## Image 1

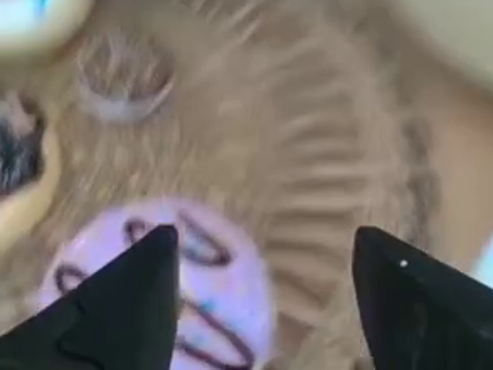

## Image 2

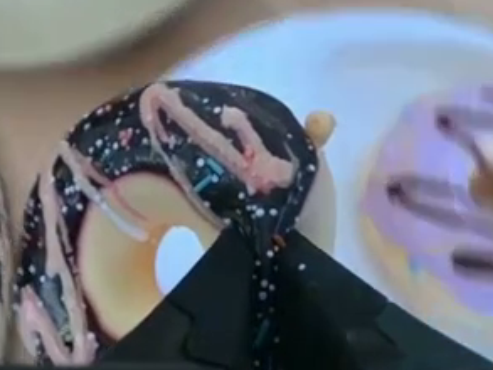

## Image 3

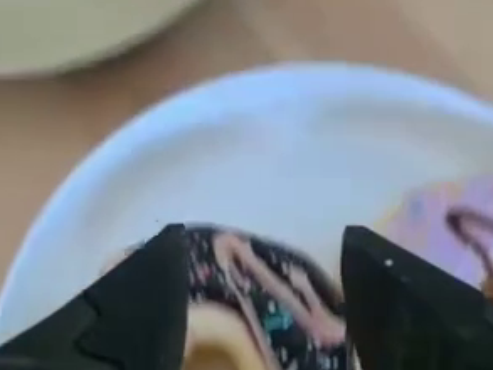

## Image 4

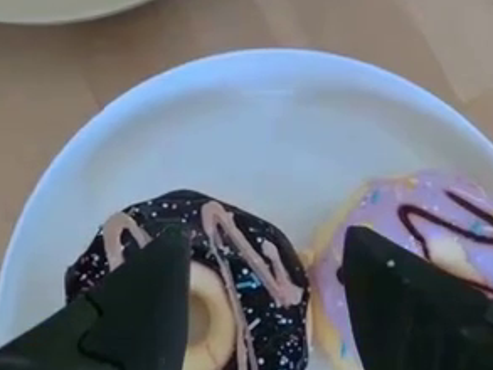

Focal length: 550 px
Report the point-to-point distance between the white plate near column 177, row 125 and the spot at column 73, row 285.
Around 7.2 centimeters.

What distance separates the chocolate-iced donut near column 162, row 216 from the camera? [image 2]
It's about 11.4 centimeters away.

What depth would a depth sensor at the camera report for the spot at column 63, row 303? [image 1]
Roughly 7.1 centimeters.

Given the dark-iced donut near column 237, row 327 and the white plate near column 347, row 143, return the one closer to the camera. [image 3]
That would be the dark-iced donut.

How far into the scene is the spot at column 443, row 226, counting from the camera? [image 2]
Estimated at 16.6 centimeters.

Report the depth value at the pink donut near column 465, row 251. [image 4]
It's about 18.8 centimeters away.

